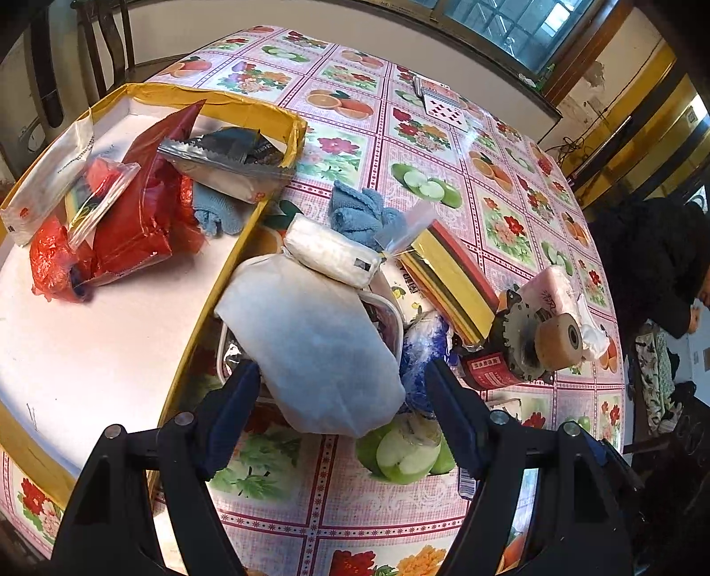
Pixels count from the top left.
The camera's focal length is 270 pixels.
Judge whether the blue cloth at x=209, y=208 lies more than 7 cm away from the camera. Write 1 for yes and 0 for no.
1
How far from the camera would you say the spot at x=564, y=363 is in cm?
11.6 cm
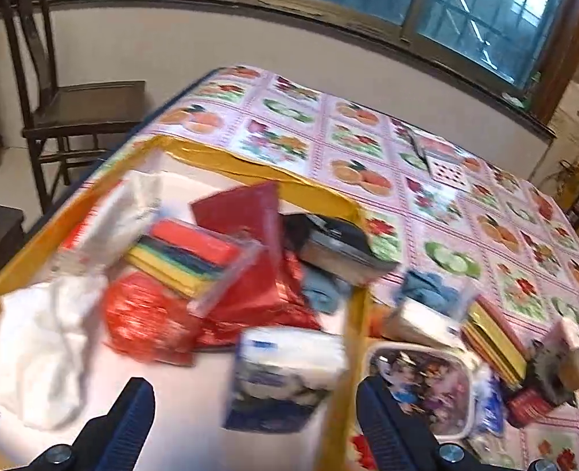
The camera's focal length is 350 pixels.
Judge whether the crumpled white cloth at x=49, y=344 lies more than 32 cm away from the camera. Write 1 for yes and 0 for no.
0
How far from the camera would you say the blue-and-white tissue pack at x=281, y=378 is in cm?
15.6 cm
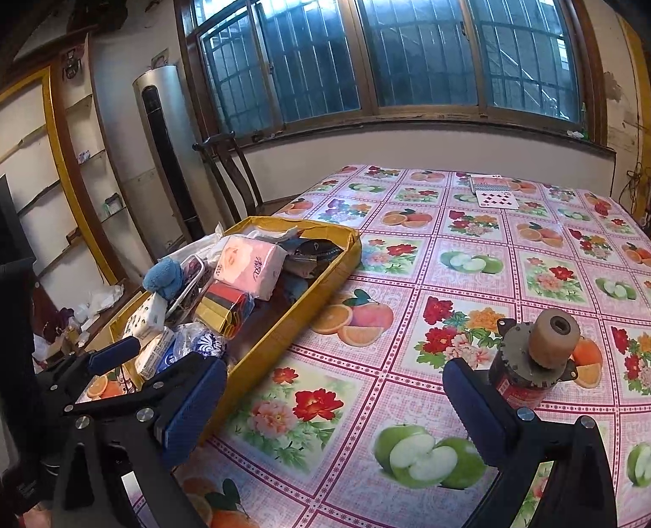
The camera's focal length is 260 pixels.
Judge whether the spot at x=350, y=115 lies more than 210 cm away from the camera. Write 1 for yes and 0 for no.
0
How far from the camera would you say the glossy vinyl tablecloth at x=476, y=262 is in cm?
30.2 cm
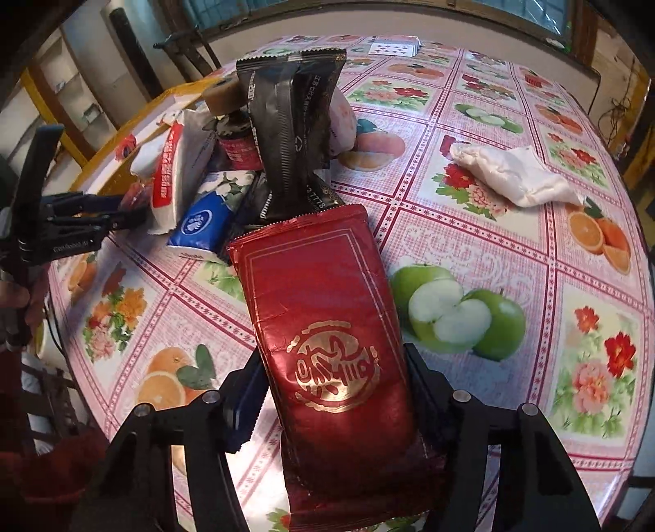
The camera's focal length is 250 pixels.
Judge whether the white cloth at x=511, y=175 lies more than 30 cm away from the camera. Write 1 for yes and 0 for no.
0
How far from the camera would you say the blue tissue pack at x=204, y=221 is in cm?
16.0 cm
